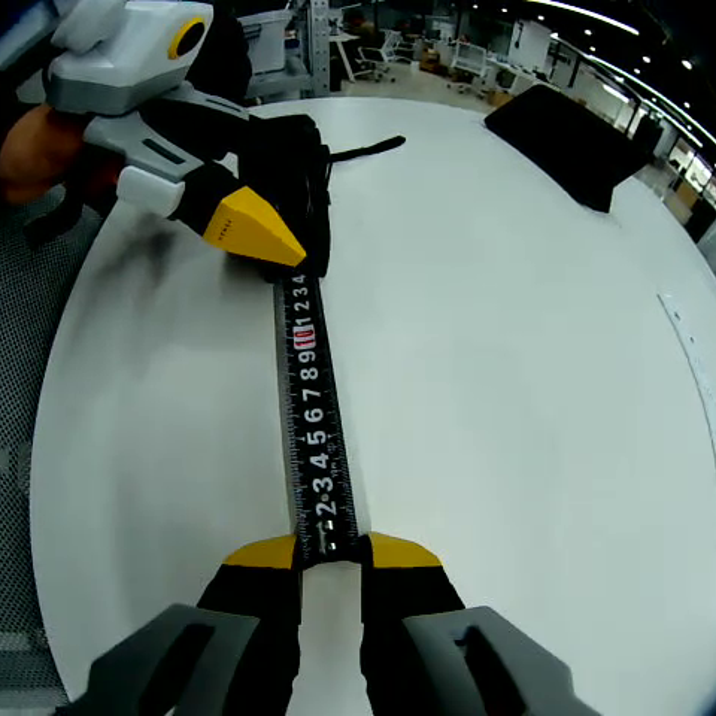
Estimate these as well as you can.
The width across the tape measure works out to 0.02m.
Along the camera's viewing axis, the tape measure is 0.11m out.
